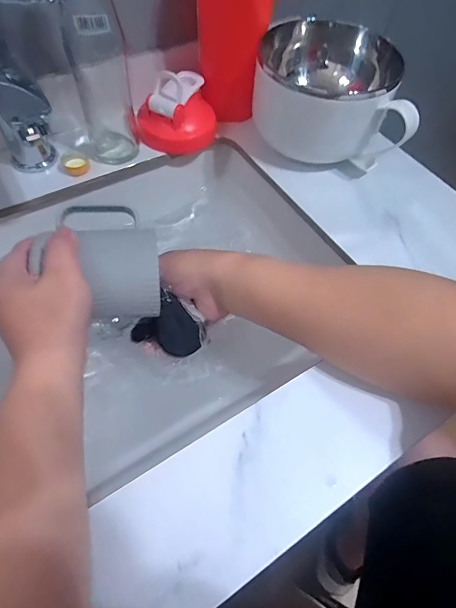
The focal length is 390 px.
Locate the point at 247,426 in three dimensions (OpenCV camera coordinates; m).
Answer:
(0.015, 0.093, 0.295)

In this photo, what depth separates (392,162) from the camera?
456 millimetres

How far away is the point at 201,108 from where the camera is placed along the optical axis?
0.460 m

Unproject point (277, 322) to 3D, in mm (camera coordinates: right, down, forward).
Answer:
(43, 16, 334)

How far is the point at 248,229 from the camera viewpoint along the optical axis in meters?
0.497

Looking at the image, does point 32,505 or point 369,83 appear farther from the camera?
point 369,83

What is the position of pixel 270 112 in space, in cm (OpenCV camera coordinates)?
(4.6, -20.9, 42.0)

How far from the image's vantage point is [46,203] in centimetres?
41.9

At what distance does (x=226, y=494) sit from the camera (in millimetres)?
270

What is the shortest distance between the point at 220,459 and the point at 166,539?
0.061 m

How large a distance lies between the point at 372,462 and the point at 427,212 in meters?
0.286

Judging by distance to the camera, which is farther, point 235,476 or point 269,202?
point 269,202

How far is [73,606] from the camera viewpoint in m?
0.205

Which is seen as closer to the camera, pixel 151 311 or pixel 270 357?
pixel 151 311

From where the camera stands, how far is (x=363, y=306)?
0.952 feet

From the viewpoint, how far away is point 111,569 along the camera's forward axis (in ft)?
0.789

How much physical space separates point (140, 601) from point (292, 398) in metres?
0.166

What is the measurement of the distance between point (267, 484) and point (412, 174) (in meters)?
0.382

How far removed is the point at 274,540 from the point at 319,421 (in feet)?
0.289

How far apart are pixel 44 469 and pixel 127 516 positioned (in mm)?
68

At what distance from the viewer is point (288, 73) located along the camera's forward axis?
0.433m

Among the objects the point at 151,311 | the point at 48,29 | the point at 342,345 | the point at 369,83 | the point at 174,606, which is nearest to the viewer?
the point at 174,606

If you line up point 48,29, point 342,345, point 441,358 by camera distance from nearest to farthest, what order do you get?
1. point 441,358
2. point 342,345
3. point 48,29
